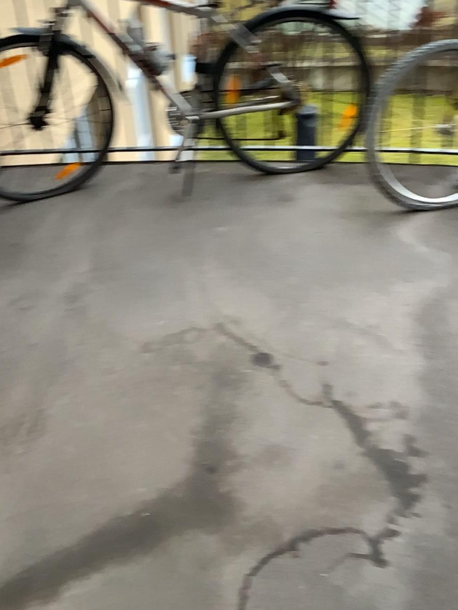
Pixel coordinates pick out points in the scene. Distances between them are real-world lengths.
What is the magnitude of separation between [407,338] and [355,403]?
32 cm

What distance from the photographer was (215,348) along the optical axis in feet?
7.10

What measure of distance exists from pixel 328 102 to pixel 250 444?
168cm

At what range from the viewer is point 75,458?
1.85m

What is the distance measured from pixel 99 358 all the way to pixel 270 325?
1.72 feet

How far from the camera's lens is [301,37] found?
2.87m

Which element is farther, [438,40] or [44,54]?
[44,54]

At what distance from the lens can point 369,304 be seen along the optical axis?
229 cm

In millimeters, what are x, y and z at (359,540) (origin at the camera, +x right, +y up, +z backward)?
(281, -505, -1597)

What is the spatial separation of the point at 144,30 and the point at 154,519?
1.96 meters

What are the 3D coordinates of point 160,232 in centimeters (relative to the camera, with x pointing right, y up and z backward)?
(-26, 28, -275)

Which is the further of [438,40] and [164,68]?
[164,68]

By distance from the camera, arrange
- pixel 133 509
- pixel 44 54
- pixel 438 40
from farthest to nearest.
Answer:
1. pixel 44 54
2. pixel 438 40
3. pixel 133 509

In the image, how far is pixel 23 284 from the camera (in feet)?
8.24

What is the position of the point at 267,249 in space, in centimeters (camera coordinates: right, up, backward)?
(14, 20, -260)

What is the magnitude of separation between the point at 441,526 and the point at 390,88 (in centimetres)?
160

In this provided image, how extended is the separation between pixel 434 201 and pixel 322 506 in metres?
1.52

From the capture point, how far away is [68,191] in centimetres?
310

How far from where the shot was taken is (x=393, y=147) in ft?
9.74

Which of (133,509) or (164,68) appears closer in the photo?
(133,509)

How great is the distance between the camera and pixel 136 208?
2931 mm

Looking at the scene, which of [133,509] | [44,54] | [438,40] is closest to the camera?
[133,509]

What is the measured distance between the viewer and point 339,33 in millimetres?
2871
